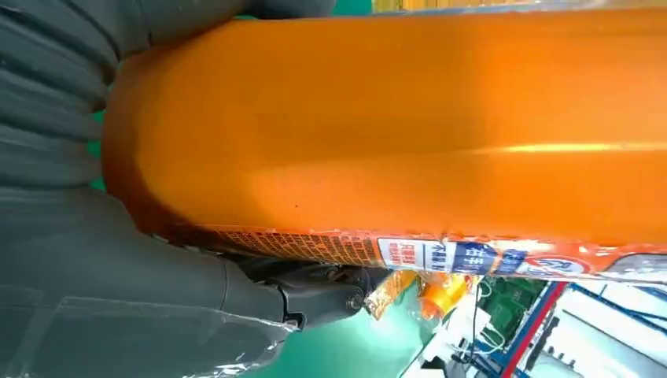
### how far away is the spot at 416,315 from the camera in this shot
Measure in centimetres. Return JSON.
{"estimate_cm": 65.8}

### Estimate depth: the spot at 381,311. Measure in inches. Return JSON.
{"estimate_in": 20.5}

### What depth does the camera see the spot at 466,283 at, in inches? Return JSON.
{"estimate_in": 21.6}

